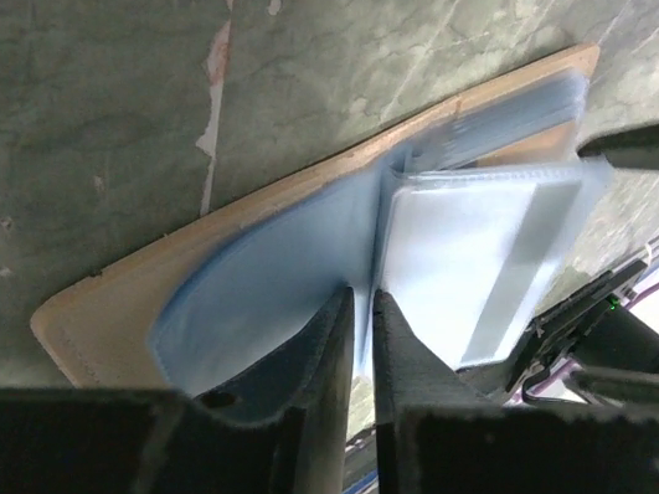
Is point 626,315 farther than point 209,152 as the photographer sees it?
Yes

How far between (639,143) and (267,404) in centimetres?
10.6

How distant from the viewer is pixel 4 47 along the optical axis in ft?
0.22

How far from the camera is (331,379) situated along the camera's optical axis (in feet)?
0.31

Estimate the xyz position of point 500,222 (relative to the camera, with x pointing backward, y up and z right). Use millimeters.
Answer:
(-138, 6, 45)

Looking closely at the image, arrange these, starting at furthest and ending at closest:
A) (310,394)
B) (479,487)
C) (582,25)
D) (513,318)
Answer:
(513,318)
(582,25)
(310,394)
(479,487)

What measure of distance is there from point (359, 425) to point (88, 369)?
165 mm

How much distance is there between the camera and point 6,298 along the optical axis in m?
0.09

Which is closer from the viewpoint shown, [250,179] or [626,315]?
[250,179]

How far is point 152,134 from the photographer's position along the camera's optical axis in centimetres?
8.8

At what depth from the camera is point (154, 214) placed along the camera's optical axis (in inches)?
3.86

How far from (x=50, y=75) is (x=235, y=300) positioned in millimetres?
60

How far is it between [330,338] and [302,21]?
0.190 ft

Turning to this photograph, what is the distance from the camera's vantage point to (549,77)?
0.14m

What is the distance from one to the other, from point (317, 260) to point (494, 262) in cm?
5.3

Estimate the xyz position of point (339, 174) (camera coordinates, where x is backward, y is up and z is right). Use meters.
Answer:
(-0.118, 0.016, 0.002)

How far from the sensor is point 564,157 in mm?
151

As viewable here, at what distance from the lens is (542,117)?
13.6 centimetres

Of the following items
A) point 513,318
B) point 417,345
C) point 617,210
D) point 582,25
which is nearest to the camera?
point 417,345

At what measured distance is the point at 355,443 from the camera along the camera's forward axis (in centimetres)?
26.2

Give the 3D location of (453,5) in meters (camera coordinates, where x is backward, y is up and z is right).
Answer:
(-0.111, 0.051, 0.026)

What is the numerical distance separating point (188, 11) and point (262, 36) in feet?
0.04

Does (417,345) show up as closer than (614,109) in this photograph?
Yes
